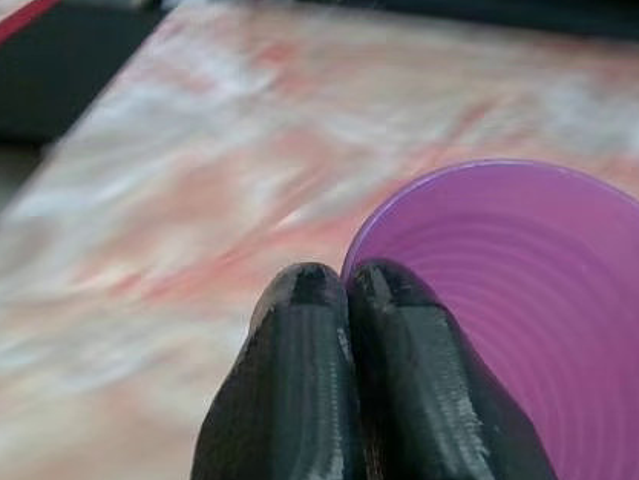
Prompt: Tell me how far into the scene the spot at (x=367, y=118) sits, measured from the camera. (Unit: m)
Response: 0.525

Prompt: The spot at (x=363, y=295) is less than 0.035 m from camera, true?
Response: No

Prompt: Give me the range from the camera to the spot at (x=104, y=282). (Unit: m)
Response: 0.311

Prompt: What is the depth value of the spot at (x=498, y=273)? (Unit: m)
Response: 0.139

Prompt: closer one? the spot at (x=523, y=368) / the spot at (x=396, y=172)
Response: spot at (x=523, y=368)

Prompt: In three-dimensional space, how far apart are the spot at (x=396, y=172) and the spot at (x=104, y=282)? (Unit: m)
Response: 0.227

